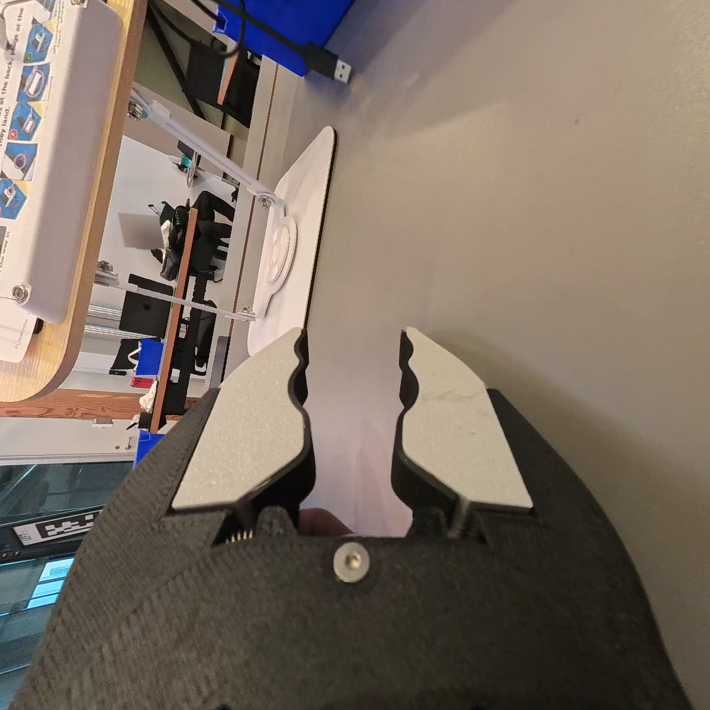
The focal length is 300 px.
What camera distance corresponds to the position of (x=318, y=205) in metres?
0.27

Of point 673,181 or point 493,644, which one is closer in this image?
point 493,644

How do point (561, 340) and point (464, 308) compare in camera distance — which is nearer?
point (561, 340)

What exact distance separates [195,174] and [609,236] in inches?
201.97

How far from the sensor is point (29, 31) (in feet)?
0.71

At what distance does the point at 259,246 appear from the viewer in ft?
1.42

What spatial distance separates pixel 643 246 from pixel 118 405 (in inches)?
114.97

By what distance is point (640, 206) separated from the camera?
0.09m

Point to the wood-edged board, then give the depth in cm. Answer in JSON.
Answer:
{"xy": [96, 192], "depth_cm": 20.5}

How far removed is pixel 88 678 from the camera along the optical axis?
0.04 m

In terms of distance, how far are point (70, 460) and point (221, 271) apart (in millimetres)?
2803

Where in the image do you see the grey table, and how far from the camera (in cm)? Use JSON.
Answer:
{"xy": [538, 269], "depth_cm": 10.7}

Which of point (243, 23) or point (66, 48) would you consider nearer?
point (66, 48)

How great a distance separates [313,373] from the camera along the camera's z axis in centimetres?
23.8

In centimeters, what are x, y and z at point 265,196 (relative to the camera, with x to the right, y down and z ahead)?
(-10.0, -17.7, 33.3)

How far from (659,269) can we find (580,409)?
0.143 feet

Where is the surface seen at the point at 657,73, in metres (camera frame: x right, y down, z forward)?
(0.089, -0.083, 0.088)

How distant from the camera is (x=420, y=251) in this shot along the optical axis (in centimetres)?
15.8

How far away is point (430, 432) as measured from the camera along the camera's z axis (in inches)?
3.03

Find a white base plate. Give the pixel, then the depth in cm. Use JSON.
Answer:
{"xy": [303, 230], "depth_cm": 28.9}
